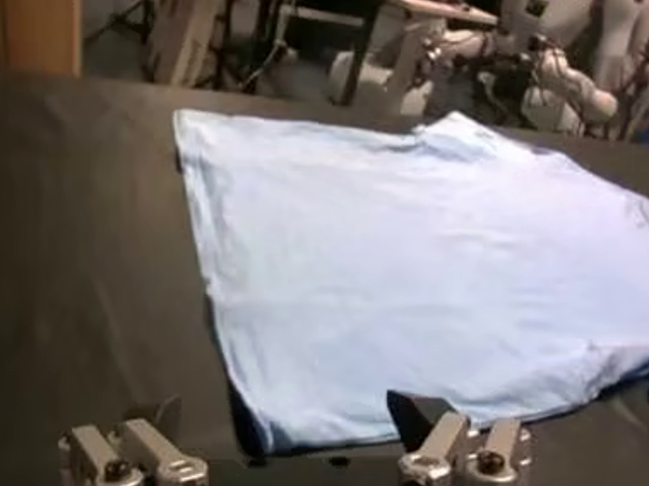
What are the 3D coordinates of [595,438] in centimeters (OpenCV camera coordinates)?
(16.4, 12.0, 35.4)

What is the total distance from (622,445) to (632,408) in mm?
41

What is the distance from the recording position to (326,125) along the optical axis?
2.193ft

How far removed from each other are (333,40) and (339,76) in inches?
29.35

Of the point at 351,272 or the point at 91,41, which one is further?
the point at 91,41

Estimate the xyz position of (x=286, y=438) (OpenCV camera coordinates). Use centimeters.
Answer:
(-2.0, 10.1, 28.4)

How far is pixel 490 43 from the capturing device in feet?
7.308

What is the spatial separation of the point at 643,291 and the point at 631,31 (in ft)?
5.462

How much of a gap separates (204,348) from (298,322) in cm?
6.8

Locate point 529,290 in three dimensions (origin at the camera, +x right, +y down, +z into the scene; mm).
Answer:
(169, 40, 485)

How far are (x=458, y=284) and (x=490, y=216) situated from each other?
15.1 centimetres

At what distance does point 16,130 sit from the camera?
48.3cm

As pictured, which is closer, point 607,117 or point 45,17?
point 45,17

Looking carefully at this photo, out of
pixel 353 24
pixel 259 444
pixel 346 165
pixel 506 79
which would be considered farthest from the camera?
pixel 353 24

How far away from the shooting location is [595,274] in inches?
21.32

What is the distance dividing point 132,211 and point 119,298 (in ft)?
0.343

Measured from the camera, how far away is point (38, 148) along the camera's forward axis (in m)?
0.469

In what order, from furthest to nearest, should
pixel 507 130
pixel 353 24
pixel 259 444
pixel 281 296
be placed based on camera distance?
pixel 353 24
pixel 507 130
pixel 281 296
pixel 259 444

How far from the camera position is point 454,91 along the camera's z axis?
373.6cm

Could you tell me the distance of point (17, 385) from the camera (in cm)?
27.4

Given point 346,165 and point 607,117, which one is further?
point 607,117

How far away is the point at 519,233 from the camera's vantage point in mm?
572

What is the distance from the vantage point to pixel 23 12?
156.0cm
